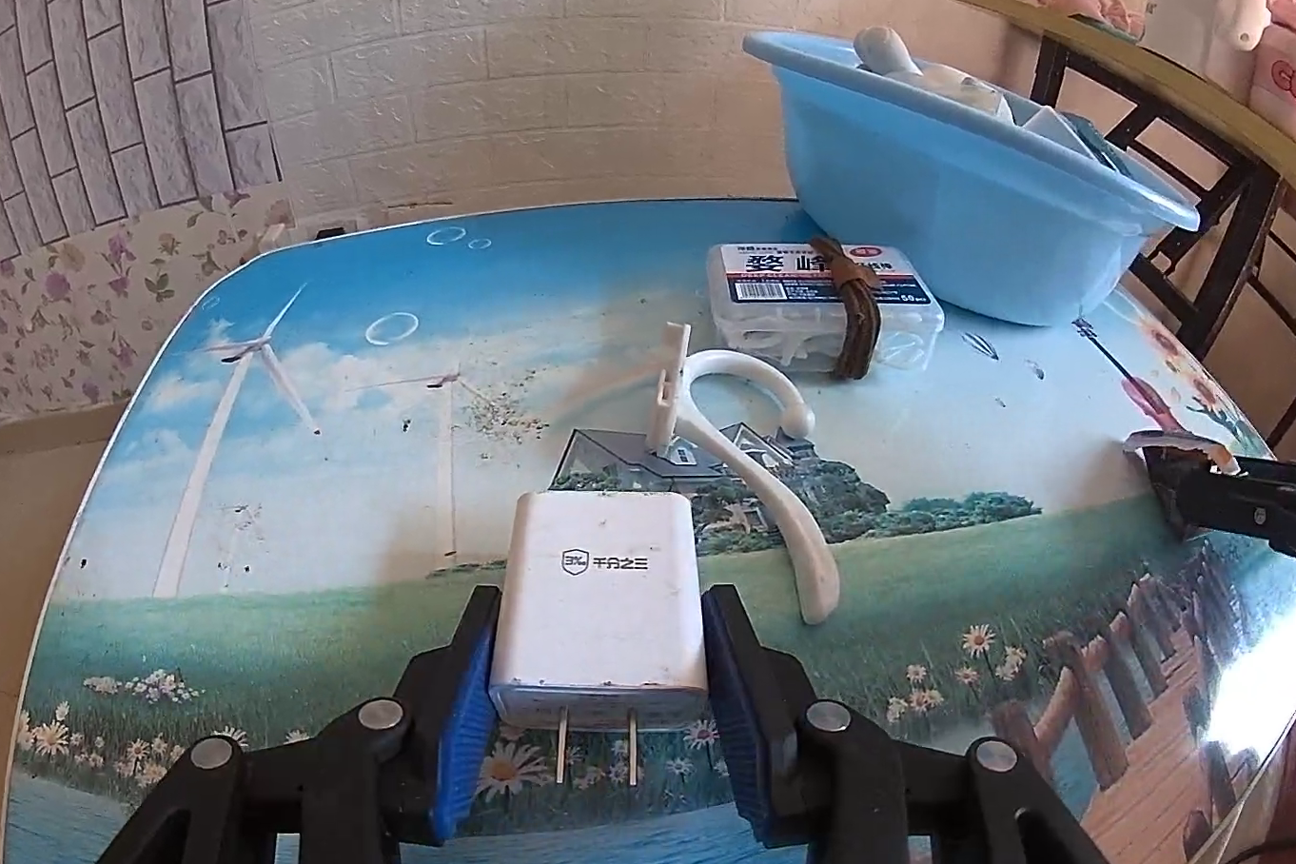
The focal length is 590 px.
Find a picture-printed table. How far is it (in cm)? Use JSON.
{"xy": [313, 483], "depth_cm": 15.8}
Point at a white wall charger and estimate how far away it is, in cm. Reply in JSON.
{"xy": [602, 595], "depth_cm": 10.7}
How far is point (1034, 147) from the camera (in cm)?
13.2
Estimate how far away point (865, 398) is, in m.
0.184
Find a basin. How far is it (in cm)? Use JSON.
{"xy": [959, 199], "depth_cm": 17.8}
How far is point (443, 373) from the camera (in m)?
0.193
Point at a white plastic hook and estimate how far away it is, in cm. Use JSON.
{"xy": [788, 513], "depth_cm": 14.1}
